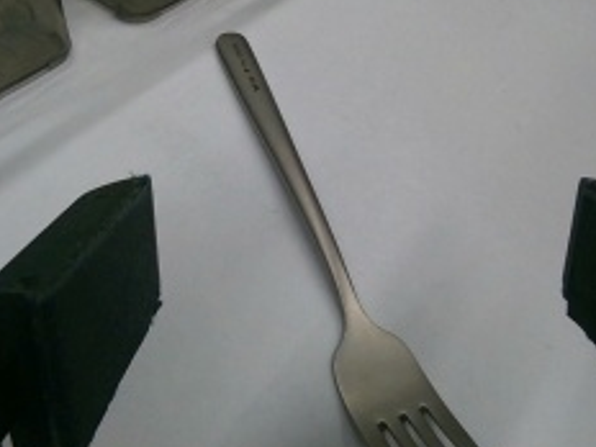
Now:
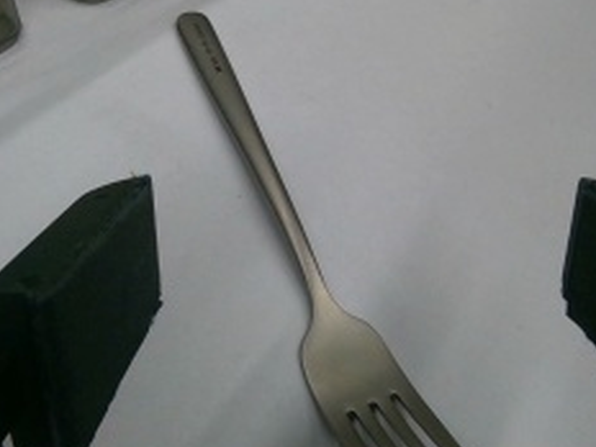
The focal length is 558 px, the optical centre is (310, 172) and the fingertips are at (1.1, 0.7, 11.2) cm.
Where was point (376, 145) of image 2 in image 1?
[408, 163]
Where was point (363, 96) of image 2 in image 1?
[396, 115]
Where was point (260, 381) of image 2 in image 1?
[286, 389]
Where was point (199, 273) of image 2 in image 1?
[234, 284]
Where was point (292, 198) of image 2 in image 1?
[326, 214]
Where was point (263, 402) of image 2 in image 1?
[288, 409]
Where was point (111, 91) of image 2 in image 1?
[154, 107]
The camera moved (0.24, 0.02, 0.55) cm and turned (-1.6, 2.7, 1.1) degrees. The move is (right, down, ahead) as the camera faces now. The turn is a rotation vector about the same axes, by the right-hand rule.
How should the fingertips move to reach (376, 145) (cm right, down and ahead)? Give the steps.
Match in image 1: (408, 163)
Lens distortion: small
With the camera's turn undone = (408, 163) rotated by (1.6, -2.7, -1.1) degrees = (381, 146)
Disparity in x = 381 - 376 = 5 px, too small to triangulate
Estimated depth ≈ 19.1 cm
Right of the camera = (x - centre x) * depth / focal length = (376 - 310) * 19.1 / 558 = 2.3 cm
Down from the camera = (y - centre y) * depth / focal length = (145 - 172) * 19.1 / 558 = -0.9 cm
Offset = (right, down, depth) - fingertips = (2.3, -0.9, 19.1) - (1.1, 0.7, 11.2) = (1.2, -1.6, 7.9) cm
Would closing now pinch that exact spot? no
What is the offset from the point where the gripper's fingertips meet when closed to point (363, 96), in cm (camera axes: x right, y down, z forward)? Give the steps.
Match in image 1: (396, 115)
Lens distortion: small
With the camera's turn undone = (396, 115) rotated by (1.6, -2.7, -1.1) degrees = (368, 98)
Disparity in x = 368 - 363 = 5 px, too small to triangulate
Estimated depth ≈ 20.5 cm
Right of the camera = (x - centre x) * depth / focal length = (363 - 310) * 20.5 / 558 = 1.9 cm
Down from the camera = (y - centre y) * depth / focal length = (96 - 172) * 20.5 / 558 = -2.8 cm
Offset = (right, down, depth) - fingertips = (1.9, -2.8, 20.5) - (1.1, 0.7, 11.2) = (0.8, -3.5, 9.3) cm
Would closing now pinch that exact spot? no
